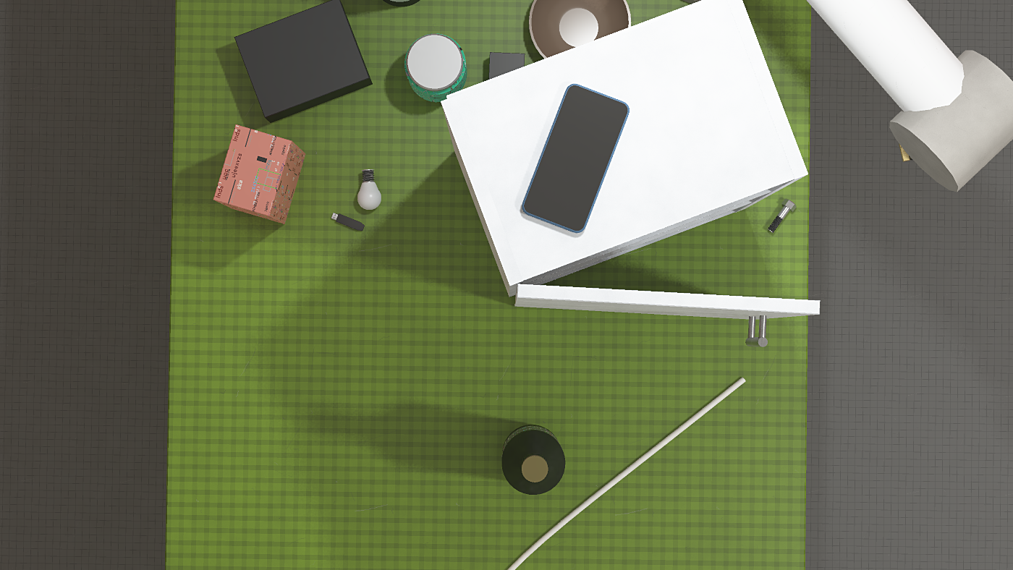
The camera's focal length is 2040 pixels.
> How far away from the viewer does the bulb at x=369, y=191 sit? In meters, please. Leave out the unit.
2.59
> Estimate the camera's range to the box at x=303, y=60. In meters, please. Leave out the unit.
2.56
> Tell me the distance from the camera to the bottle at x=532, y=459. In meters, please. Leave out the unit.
2.31
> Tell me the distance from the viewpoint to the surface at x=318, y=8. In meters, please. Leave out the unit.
2.56
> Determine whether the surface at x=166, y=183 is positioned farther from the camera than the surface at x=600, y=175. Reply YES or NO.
YES
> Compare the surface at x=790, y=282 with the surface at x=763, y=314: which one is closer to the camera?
surface at x=763, y=314
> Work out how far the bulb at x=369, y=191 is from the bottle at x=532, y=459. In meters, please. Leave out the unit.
0.47
